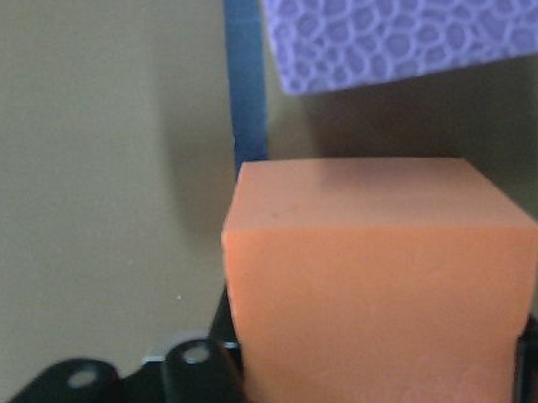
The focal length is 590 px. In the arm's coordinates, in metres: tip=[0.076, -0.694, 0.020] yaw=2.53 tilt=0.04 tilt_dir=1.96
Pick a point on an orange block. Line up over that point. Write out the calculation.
Orange block: at (380, 273)
Spot straight below the gripper: (364, 295)
Offset right in the image ≈ 0.000 m
Offset up in the image ≈ 0.024 m
Image right, in the arm's axes = (cos(yaw), sin(yaw)) = (cos(2.53), sin(2.53)) = (-0.819, 0.574)
Image up, in the arm's axes = (-sin(yaw), cos(yaw)) = (-0.574, -0.819)
Move = offset right × image right + offset up × image up = 0.000 × (-0.819, 0.574) + 0.024 × (-0.574, -0.819) = (-0.014, -0.020) m
Target = tip + move = (0.076, -0.694) + (-0.014, -0.020) = (0.062, -0.714) m
Distance to move = √((-0.014)² + (-0.020)²) = 0.024 m
Lined up already (within 0.02 m)? 0.024 ≥ 0.02, so no
